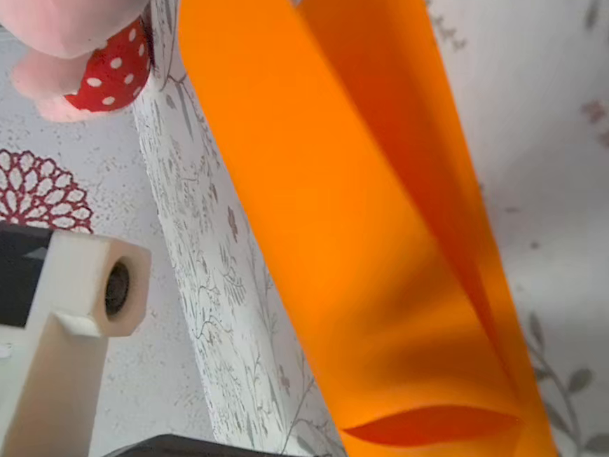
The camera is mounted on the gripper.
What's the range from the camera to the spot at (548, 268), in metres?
The depth is 0.064 m.
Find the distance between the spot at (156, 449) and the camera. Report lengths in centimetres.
It's 15.9 cm away.
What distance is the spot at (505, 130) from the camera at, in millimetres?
67 mm, roughly.
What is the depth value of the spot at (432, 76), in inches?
That's 3.1 in.
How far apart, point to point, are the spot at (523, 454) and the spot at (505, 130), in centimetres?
Straight line: 5.1 cm.
